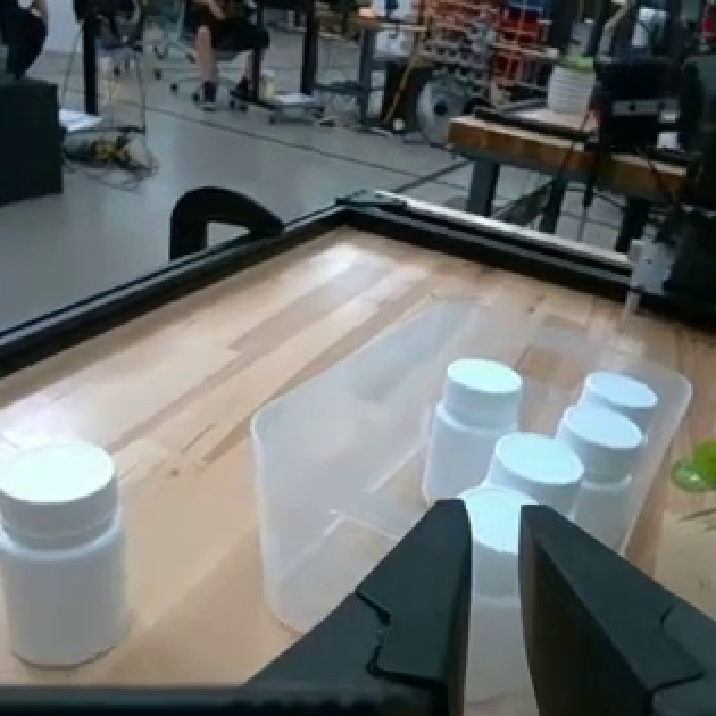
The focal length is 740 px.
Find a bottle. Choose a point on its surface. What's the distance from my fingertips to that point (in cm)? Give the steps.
Where the fingertips would meet: at (502, 544), depth ~ 11.0 cm
Bottle: at (57, 530), depth ~ 23.0 cm
Ahead = object depth - fingertip depth = 23.0 - 11.0 = 12.0 cm
Right of the fingertips ~ -12.8 cm
Down from the fingertips ~ 1.7 cm
Straight-line distance = sqrt(ahead**2 + right**2 + down**2) = sqrt(12.0**2 + (-12.8)**2 + 1.7**2) = 17.6 cm
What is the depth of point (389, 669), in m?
0.061
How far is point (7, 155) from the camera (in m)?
3.159
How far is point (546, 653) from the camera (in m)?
0.090
